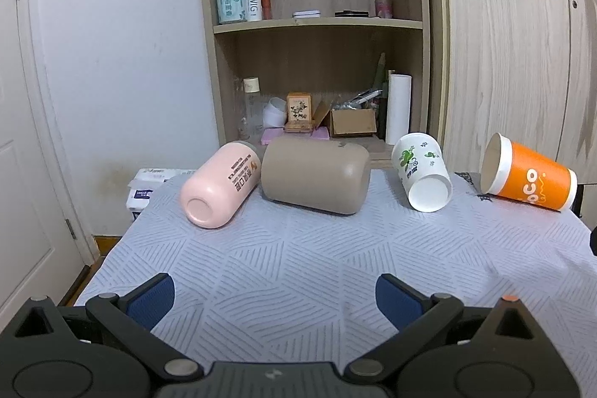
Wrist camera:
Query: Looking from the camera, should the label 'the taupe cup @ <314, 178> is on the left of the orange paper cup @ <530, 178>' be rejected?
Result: no
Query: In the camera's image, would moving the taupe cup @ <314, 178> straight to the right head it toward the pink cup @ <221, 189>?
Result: no
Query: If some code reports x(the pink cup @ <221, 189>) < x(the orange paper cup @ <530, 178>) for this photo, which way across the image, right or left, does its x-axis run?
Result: right
